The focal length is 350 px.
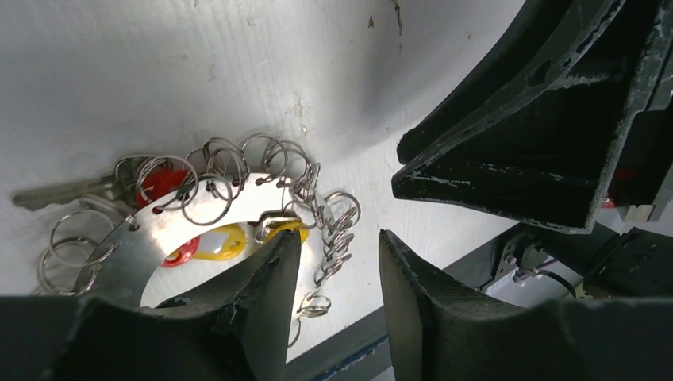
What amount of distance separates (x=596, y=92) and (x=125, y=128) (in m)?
0.166

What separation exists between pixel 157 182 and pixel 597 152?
0.166m

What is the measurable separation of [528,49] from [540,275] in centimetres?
46.7

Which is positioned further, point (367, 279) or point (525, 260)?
point (525, 260)

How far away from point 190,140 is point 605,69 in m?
0.151

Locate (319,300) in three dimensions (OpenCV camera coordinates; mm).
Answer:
(-16, 79, 254)

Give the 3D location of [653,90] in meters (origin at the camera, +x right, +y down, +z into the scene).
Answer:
(0.090, -0.030, 0.099)

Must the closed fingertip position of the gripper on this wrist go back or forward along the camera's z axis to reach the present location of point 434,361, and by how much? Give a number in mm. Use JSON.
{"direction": "back", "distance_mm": 87}

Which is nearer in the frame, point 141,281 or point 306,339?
point 141,281

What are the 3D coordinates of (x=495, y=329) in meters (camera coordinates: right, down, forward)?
(0.019, 0.017, 0.043)

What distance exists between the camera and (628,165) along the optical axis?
0.127m

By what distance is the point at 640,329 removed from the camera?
0.032 metres

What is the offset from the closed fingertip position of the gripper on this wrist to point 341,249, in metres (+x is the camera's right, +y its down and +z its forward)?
(0.002, 0.020, 0.089)

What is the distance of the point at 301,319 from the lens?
0.253 m

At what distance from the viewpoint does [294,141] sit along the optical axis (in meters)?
0.176

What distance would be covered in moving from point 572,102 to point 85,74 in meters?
0.167

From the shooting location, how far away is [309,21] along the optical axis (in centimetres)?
15.0

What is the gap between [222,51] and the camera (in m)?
0.137

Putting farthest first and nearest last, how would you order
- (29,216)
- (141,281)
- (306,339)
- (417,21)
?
(306,339), (417,21), (141,281), (29,216)

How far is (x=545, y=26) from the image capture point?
0.118m

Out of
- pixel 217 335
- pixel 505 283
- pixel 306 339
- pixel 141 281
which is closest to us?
pixel 217 335

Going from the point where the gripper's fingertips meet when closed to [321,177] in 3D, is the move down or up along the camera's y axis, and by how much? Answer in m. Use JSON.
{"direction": "up", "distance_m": 0.028}

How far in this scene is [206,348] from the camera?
52 millimetres

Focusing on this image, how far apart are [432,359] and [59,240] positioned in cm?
15.2

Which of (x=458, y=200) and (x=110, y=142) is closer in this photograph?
(x=110, y=142)

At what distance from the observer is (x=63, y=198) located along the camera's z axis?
131 mm

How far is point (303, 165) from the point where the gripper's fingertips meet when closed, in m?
0.054
